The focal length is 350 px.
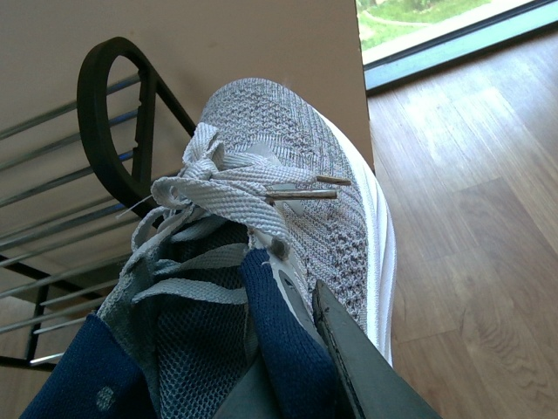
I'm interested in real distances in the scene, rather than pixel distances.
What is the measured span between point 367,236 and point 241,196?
0.190 ft

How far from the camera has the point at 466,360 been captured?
1.887ft

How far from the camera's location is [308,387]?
0.06 meters

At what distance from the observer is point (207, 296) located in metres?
0.11

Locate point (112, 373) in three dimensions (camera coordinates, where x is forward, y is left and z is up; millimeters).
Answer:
(97, 47, -45)

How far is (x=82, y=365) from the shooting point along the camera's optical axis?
0.09 m

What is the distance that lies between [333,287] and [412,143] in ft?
2.59

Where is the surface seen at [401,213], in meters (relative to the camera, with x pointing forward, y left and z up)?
(0.740, -0.261, 0.000)

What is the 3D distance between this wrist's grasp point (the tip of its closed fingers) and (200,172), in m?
0.05

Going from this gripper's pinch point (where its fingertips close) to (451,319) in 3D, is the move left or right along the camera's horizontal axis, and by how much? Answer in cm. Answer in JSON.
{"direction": "right", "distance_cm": 29.6}

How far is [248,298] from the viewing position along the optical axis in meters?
0.08

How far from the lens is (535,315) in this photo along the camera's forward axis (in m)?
0.58

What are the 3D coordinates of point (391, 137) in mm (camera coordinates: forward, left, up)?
(851, -275, 187)

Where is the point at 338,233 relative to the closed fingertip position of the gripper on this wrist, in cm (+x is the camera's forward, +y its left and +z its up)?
(2.8, -1.4, 1.5)

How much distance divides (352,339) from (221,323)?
0.06m

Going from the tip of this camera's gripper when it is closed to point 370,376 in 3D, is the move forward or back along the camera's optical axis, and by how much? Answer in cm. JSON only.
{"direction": "back", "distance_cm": 3.8}

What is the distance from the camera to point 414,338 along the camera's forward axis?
0.61m

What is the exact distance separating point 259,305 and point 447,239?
693 mm

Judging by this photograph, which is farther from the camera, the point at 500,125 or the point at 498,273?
the point at 500,125

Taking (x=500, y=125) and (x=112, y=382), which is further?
(x=500, y=125)

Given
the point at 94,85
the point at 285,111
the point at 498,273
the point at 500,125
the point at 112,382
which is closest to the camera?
the point at 112,382

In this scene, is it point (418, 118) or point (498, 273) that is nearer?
point (498, 273)

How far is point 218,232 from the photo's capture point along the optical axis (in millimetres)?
119

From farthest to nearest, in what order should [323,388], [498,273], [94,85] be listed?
1. [498,273]
2. [94,85]
3. [323,388]

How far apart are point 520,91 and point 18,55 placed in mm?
965

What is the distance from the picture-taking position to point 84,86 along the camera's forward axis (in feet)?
0.82
